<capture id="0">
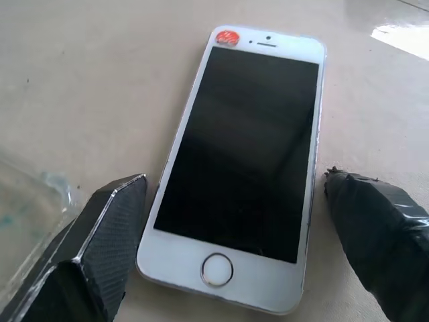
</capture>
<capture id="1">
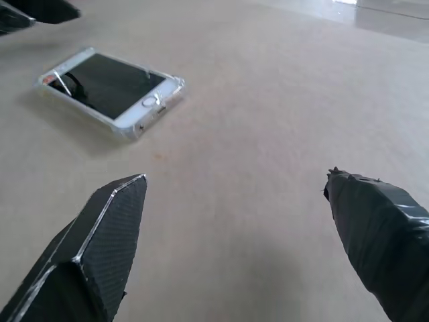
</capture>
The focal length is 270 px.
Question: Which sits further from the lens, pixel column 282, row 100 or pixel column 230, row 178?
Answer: pixel column 282, row 100

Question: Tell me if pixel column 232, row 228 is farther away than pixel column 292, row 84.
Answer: No.

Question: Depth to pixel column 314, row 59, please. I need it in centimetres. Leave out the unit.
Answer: 19.3

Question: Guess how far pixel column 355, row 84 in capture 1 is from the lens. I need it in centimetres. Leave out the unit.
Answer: 17.0

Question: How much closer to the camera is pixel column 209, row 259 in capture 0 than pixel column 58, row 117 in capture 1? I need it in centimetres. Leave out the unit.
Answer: 10.9

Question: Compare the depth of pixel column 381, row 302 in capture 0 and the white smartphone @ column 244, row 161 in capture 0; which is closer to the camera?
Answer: pixel column 381, row 302 in capture 0

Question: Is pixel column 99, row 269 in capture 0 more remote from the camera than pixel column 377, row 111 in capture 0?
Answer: No.

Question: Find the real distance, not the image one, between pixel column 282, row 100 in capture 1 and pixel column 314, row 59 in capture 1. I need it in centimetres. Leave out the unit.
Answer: 5.2

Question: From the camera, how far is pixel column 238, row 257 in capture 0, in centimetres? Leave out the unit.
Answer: 8.4

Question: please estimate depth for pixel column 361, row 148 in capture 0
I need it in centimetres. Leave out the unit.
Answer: 10.8

